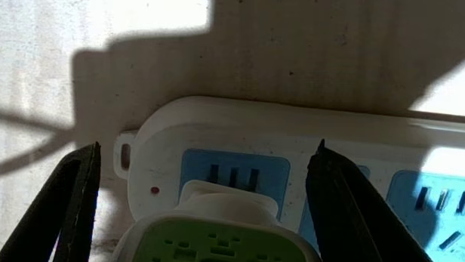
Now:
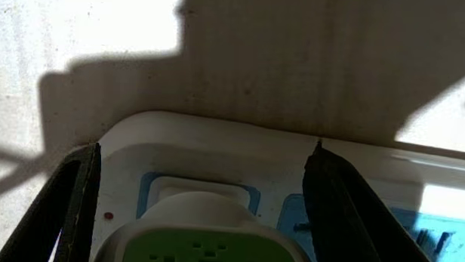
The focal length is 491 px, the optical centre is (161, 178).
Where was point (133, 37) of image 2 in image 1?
[187, 25]
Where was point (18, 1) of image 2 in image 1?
out of view
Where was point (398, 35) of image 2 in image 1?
[431, 17]
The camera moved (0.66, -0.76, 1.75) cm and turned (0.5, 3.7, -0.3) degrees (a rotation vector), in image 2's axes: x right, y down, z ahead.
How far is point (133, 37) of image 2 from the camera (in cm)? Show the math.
In image 1: (187, 25)
Lens distortion: small
Corrected for the turn = (187, 25) rotated by (-0.5, -3.7, 0.3) degrees = (156, 30)
Shift in x = 156 - 133 = 23 px
Pixels from centre = 156 - 161 = -5 px
Depth = (focal length × move right - pixels from centre × move ahead) / shift = (491 × 0.66 - (-5) × 1.75) / 23 = (324.06 - (-8.75)) / 23 = 332.81 / 23 = 14.5 cm
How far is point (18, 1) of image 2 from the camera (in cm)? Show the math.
In image 1: out of view, so can't triangulate
Depth by eye ≈ 14.7 cm
